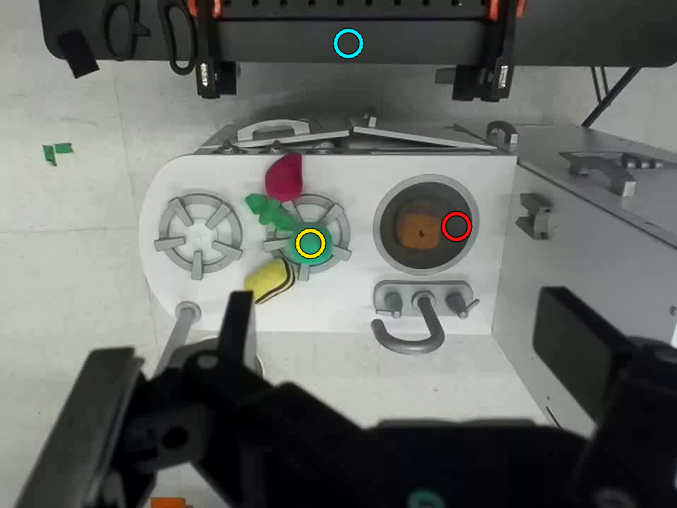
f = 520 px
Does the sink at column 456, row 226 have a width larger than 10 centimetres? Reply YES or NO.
YES

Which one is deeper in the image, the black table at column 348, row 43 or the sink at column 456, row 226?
The sink

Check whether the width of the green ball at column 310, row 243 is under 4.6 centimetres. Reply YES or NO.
NO

